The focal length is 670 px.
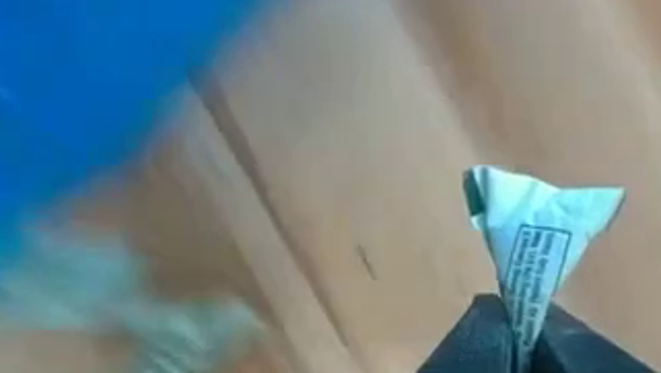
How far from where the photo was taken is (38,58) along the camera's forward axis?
0.544ft

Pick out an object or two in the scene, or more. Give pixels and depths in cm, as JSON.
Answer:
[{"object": "basket", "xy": [17, 21], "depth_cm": 16.6}]

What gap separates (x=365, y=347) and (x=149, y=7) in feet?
0.300

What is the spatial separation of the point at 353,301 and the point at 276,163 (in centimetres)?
3.6

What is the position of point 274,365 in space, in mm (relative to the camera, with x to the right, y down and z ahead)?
(-12, 42, 161)

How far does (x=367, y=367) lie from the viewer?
0.157 metres

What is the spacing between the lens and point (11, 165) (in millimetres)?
168

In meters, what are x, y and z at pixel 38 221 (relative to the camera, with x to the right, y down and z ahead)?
(-0.066, 0.008, 0.168)

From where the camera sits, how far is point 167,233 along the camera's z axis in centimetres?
16.5

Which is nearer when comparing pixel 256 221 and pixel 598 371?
pixel 598 371

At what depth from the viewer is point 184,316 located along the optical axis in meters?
0.165

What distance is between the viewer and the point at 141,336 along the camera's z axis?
16.7cm

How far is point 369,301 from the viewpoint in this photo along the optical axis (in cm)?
15.6

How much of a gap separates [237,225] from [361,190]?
0.098ft

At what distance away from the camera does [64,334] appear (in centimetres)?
17.0

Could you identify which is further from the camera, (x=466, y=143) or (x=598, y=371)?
(x=466, y=143)

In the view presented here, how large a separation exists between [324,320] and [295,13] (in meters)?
0.071

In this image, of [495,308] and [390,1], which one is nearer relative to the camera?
[495,308]
